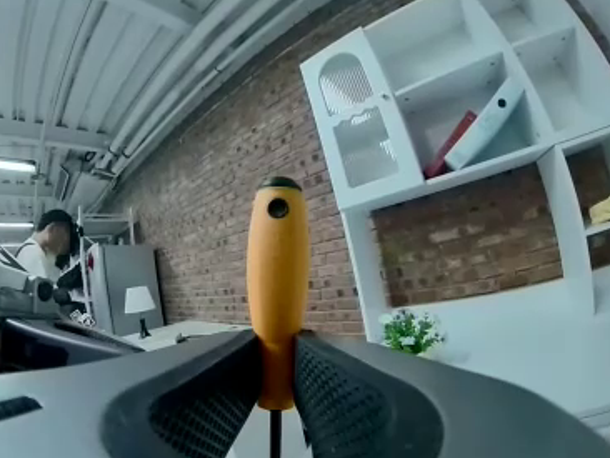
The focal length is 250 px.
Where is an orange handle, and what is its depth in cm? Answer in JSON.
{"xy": [279, 242], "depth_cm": 10.5}
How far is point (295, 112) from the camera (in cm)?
140.6
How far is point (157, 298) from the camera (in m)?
2.235
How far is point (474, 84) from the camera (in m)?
0.722
